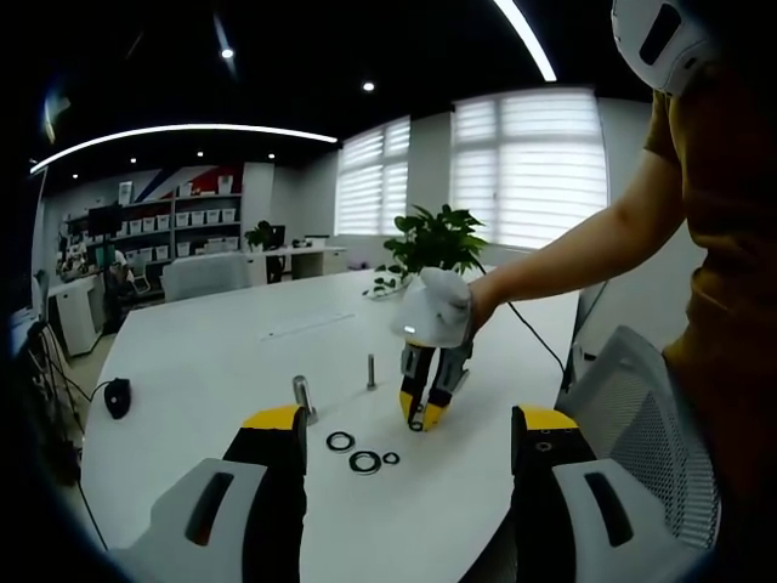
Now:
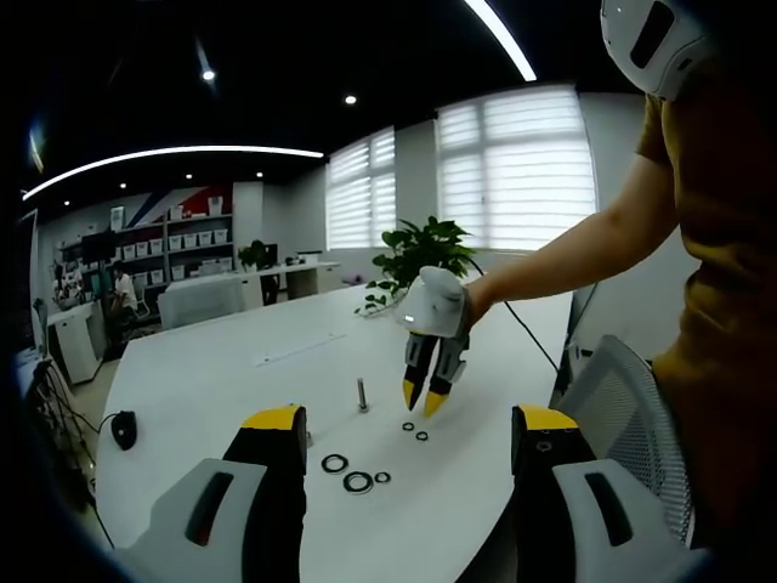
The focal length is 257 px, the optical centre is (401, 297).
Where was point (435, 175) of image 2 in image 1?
[448, 167]
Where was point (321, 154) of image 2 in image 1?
[334, 140]
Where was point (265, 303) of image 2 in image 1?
[269, 281]
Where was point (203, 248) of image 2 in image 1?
[210, 226]
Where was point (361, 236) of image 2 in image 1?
[370, 223]
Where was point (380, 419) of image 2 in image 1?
[389, 399]
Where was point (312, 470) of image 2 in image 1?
[315, 451]
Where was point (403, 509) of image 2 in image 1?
[413, 492]
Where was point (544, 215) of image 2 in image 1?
[555, 215]
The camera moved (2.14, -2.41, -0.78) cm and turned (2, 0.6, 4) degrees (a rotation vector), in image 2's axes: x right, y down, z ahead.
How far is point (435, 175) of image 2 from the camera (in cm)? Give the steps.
Match in image 1: (448, 167)
Lens distortion: too large to triangulate
Depth by eye ≈ 270.5 cm
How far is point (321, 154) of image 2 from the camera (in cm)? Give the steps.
Match in image 1: (334, 140)
Lens distortion: too large to triangulate
Depth by eye ≈ 379.0 cm
